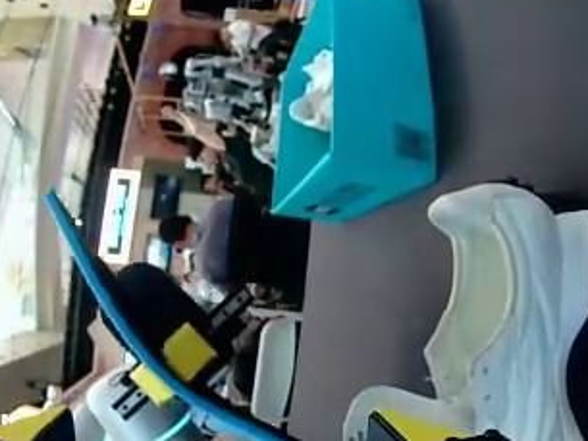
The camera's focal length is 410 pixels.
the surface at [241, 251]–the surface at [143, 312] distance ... 61.3 inches
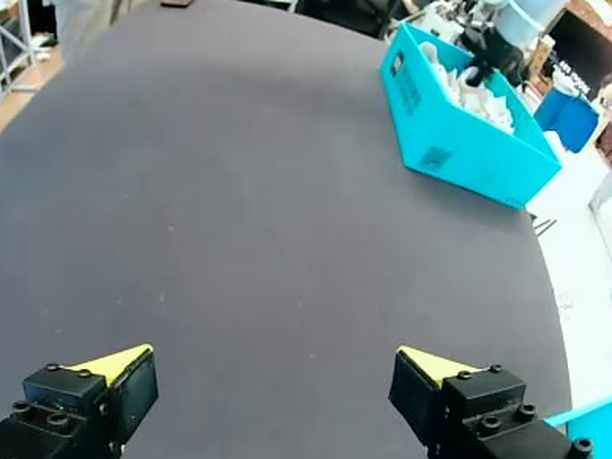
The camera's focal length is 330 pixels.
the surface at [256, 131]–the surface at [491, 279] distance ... 16.5 inches
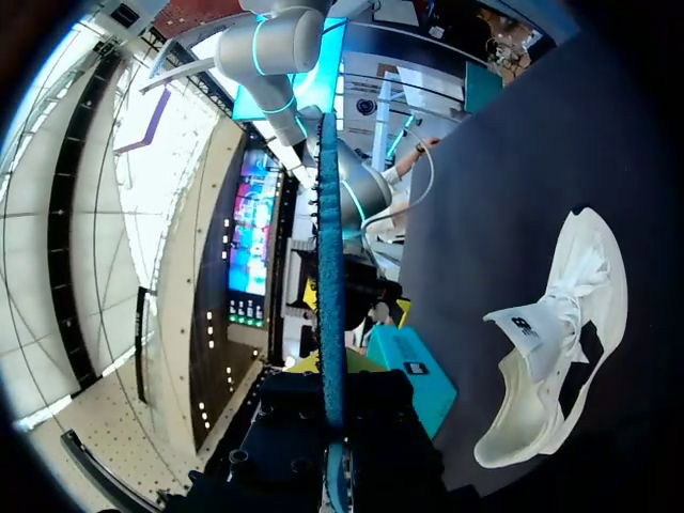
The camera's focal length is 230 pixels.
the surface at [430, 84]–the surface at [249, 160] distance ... 231.7 inches
